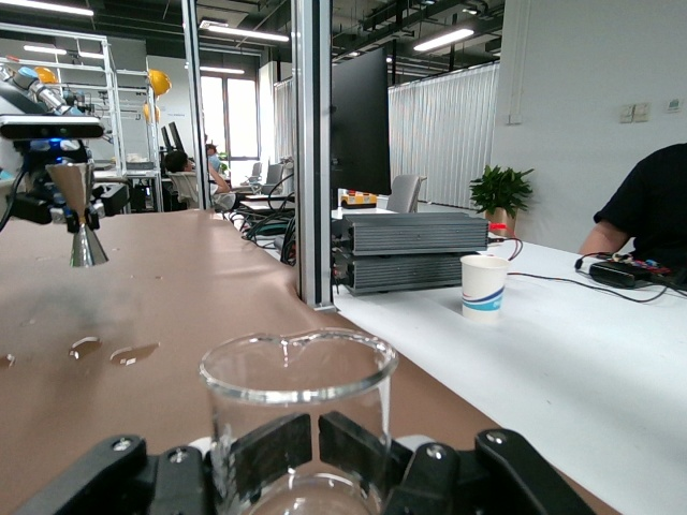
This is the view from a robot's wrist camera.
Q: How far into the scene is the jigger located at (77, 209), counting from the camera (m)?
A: 0.488
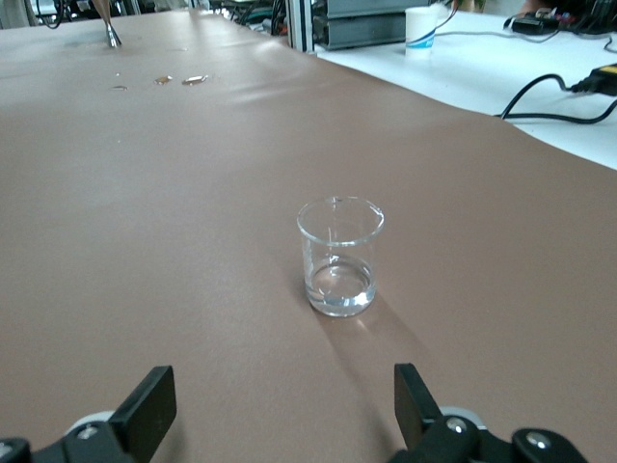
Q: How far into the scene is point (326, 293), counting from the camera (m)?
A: 0.233
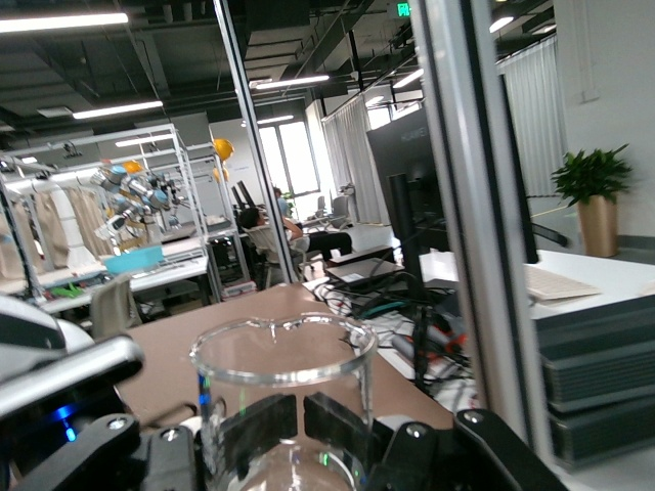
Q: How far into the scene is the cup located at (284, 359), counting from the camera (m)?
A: 0.133
